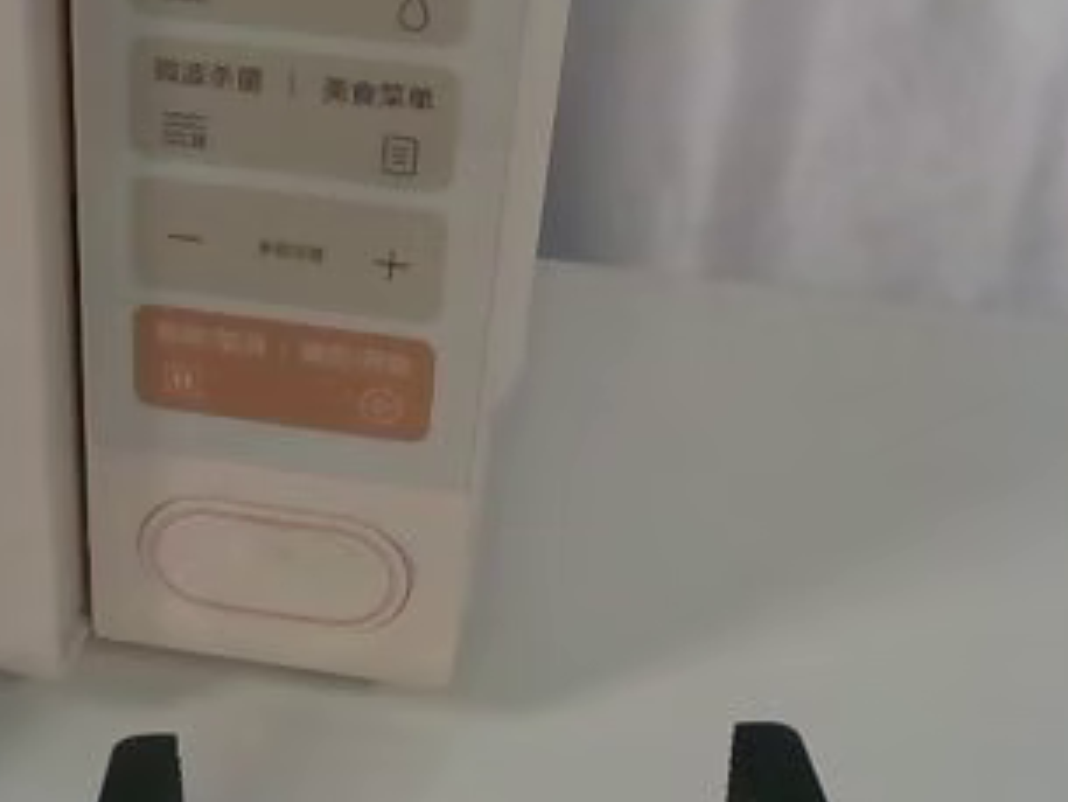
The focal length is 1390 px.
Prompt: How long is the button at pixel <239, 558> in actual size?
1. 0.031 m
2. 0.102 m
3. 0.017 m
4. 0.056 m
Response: 4

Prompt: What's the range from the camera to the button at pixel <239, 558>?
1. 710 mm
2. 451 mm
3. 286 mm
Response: 3

